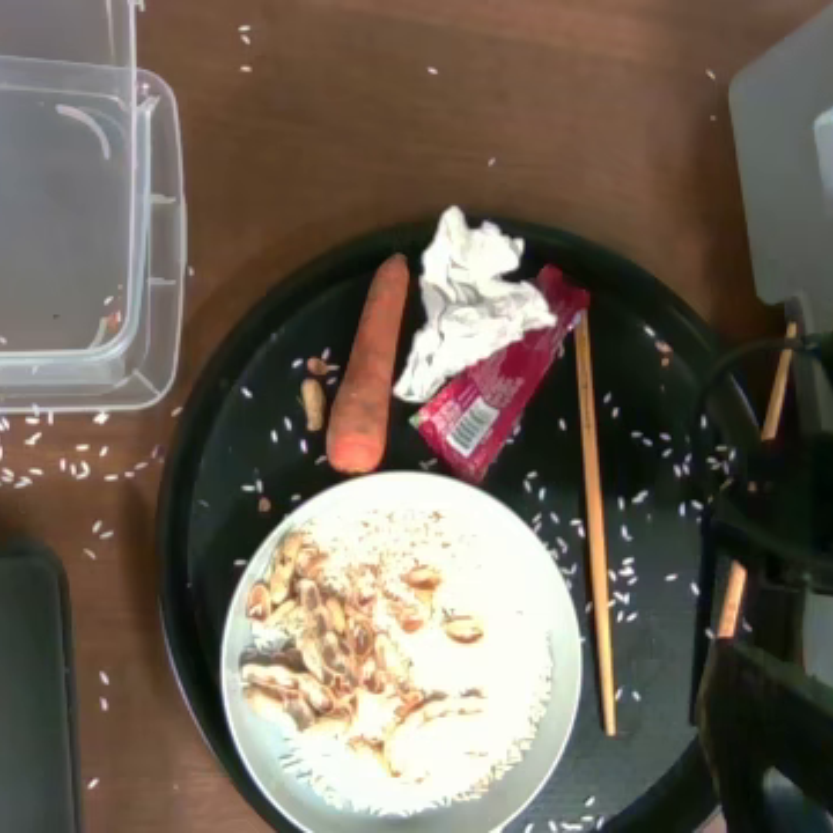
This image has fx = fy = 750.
1. Must the end effector translate rightward to align with the round black tray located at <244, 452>? Return JSON.
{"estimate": false}
2. In the approach direction, what's the distance between the fingertips and the red wrapper in centimeters? Return JSON.
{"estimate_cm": 30.1}
3. State whether the white tissue appears left or right of the gripper. Return JSON.
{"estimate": "right"}
4. What's the horizontal offset of the red wrapper from the tool tip in this view in centimeters? Return JSON. Positive means left.
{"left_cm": -6.9}
5. Does aligning the hand with the carrot located at <364, 401> involve moving right? Return JSON.
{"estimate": true}
